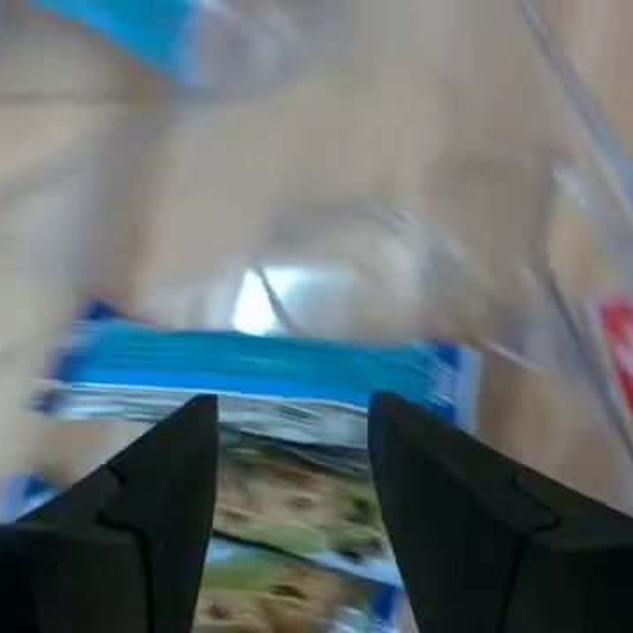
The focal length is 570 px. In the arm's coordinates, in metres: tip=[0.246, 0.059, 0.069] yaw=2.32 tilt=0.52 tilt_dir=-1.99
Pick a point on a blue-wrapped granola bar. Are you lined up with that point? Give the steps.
Blue-wrapped granola bar: pixel (259, 377)
Spot straight below the gripper: (325, 412)
Offset right in the image ~ -0.020 m
Offset up in the image ~ 0.011 m
Image right, in the arm's axes = (cos(yaw), sin(yaw)) = (cos(2.32), sin(2.32)) = (-0.681, 0.732)
Image up, in the arm's axes = (-sin(yaw), cos(yaw)) = (-0.732, -0.681)
Move = offset right * image right + offset up * image up = -0.020 * (-0.681, 0.732) + 0.011 * (-0.732, -0.681) = (0.006, -0.022) m
Target = tip + move = (0.246, 0.059) + (0.006, -0.022) = (0.252, 0.037) m
Distance to move = sqrt(0.006**2 + (-0.022)**2) = 0.023 m
Lined up (within 0.02 m)? 0.023 >= 0.02, so no
